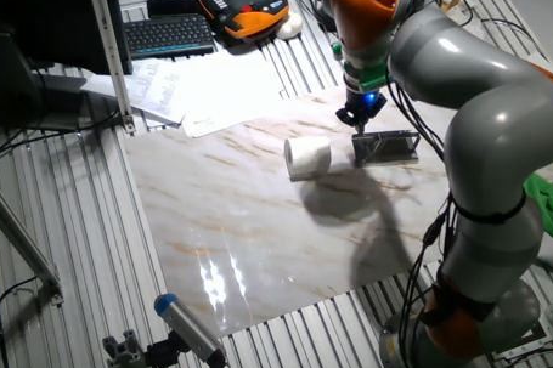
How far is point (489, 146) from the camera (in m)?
0.746
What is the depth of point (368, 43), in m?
1.057
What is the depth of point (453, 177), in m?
0.817
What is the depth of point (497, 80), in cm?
83.7
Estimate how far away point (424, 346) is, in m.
1.011
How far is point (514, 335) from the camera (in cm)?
97.2
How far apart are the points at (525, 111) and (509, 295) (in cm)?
38.7
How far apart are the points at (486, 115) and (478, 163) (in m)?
0.066
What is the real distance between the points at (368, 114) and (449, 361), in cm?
57.7
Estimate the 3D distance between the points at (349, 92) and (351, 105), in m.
0.032
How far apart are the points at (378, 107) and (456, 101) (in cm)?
41.3
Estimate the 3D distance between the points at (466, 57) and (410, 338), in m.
0.619
